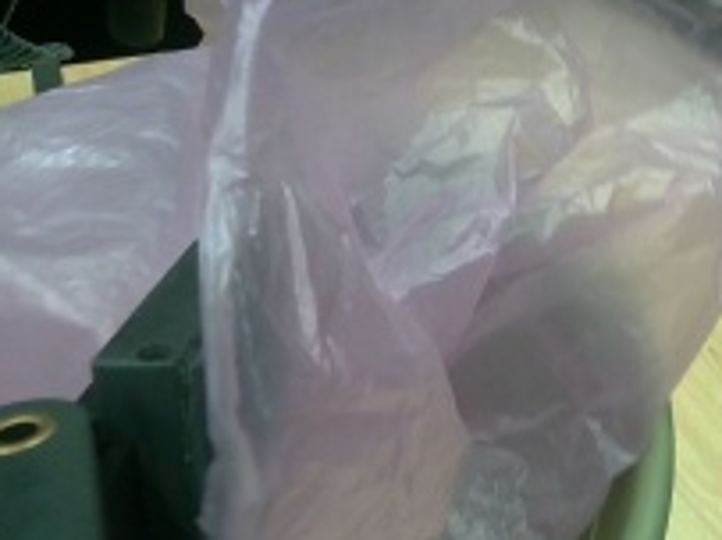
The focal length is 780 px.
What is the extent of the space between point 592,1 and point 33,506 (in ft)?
0.334

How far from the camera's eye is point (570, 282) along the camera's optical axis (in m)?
0.113

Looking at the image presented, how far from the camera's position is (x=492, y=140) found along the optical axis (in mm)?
113

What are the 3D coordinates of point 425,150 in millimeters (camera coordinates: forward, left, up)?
(117, -10, 18)

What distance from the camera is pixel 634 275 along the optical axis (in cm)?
11.1

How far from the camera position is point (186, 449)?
2.82 inches

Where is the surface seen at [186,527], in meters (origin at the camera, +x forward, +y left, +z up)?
(0.073, 0.015, -0.023)

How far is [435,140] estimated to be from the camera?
0.117 m

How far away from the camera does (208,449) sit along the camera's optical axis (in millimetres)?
75

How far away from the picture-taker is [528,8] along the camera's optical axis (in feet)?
0.382

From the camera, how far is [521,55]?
117mm

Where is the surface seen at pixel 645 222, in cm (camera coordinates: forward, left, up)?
(10.7, -4.1, 0.7)

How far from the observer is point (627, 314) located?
11.5 cm
